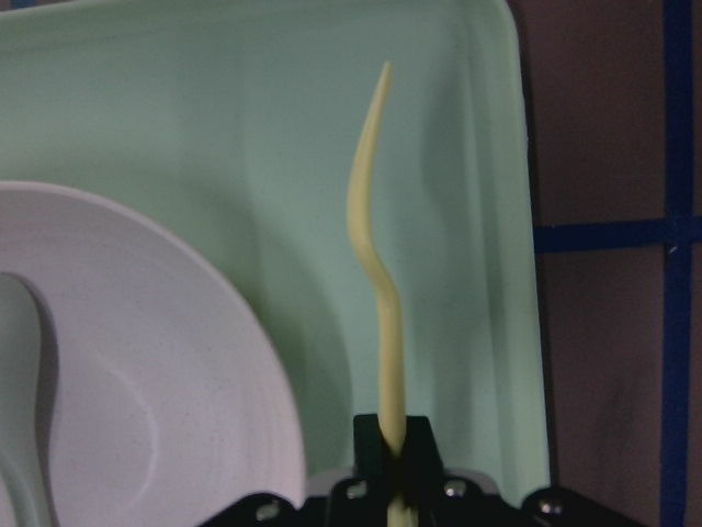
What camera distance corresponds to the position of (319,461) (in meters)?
0.20

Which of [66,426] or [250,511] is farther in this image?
[66,426]

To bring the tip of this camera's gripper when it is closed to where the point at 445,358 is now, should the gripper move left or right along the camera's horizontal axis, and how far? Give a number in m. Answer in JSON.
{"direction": "right", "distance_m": 0.023}

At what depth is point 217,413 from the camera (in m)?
0.19

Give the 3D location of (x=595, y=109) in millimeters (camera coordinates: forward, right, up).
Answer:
(180, 86, 55)

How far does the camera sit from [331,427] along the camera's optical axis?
0.642ft

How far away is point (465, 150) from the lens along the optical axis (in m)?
0.18

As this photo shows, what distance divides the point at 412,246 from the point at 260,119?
0.239 feet

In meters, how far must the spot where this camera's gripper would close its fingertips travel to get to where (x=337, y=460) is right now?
0.04

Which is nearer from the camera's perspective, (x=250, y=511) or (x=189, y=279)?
(x=250, y=511)

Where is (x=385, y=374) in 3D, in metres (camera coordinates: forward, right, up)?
(0.152, 0.010, -0.033)

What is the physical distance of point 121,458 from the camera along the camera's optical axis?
19.7 centimetres

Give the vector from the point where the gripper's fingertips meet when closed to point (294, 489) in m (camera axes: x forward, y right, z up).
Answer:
(0.015, -0.032, -0.019)

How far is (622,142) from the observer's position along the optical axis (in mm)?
180

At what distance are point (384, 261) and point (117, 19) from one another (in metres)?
0.13

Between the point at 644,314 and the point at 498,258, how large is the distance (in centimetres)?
5.8

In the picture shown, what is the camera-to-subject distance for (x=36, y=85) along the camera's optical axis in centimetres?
18.9

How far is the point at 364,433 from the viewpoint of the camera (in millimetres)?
146

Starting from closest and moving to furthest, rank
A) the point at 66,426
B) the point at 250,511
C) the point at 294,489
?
the point at 250,511
the point at 294,489
the point at 66,426

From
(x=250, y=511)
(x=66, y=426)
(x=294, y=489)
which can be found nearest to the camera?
(x=250, y=511)

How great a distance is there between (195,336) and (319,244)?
0.06 meters

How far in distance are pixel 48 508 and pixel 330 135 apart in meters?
0.18

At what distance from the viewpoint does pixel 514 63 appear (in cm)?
17.6

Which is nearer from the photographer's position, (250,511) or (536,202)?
(250,511)

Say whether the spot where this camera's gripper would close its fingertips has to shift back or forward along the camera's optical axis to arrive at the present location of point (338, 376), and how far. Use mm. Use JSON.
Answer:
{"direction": "forward", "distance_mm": 33}

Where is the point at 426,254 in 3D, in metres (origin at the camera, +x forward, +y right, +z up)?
(0.188, 0.027, 0.004)

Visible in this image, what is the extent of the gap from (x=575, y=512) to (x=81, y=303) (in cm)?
17.4
